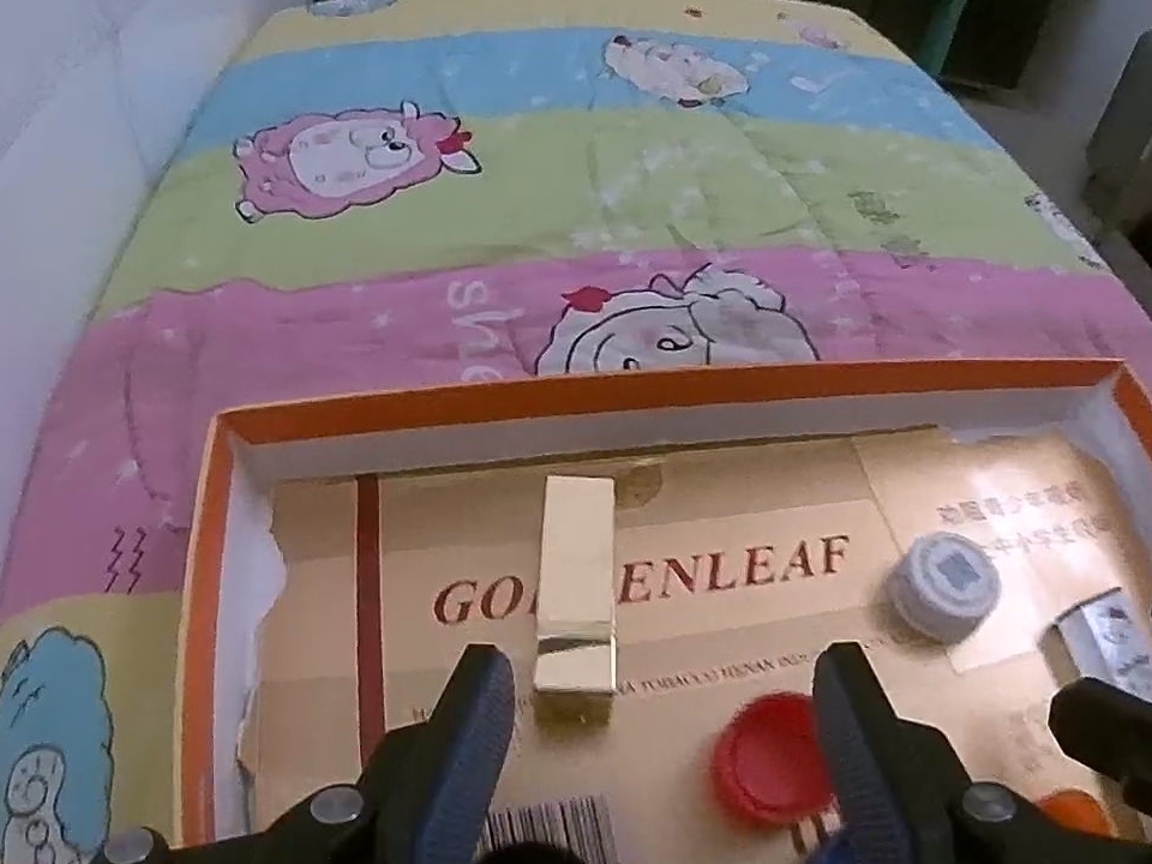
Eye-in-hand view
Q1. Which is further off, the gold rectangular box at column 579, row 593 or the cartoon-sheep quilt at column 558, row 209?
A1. Looks like the cartoon-sheep quilt.

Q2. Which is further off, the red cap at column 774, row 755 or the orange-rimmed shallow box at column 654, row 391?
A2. Looks like the orange-rimmed shallow box.

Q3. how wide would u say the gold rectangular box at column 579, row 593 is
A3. Maybe 1.8 cm.

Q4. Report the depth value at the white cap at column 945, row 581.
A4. Around 18.7 cm.

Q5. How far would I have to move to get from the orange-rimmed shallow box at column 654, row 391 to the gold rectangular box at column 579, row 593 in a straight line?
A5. I'd say 6.1 cm.

